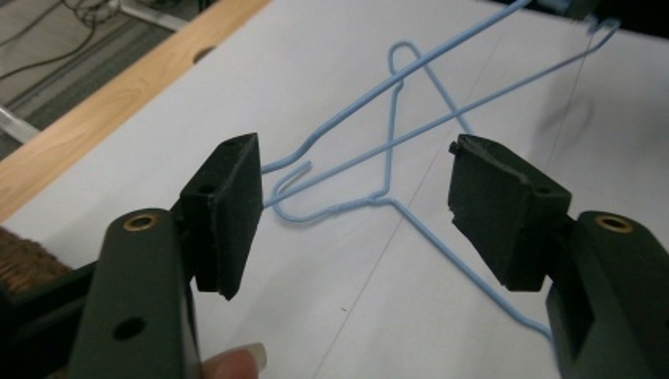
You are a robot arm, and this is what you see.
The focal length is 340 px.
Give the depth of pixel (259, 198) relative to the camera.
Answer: 11.1 cm
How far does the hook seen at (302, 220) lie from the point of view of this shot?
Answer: 28.5 cm
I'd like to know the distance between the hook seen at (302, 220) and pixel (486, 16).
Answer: 36.2 cm
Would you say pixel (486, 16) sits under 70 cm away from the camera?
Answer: Yes
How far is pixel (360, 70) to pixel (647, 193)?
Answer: 29.1 cm
